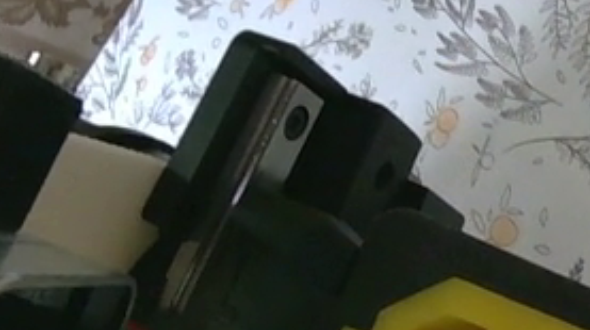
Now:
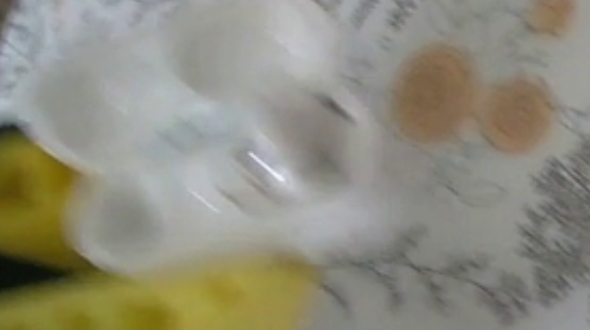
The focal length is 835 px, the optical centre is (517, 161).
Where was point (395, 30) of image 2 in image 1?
out of view
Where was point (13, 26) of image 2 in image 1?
out of view
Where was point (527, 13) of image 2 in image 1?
out of view
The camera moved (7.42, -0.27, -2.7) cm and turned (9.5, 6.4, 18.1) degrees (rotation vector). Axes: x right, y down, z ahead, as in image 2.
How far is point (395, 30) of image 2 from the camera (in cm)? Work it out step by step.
In image 1: out of view, so can't triangulate
Depth by eye ≈ 34.3 cm
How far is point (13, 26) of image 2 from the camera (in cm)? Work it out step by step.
In image 1: out of view, so can't triangulate
Depth by eye ≈ 51.9 cm
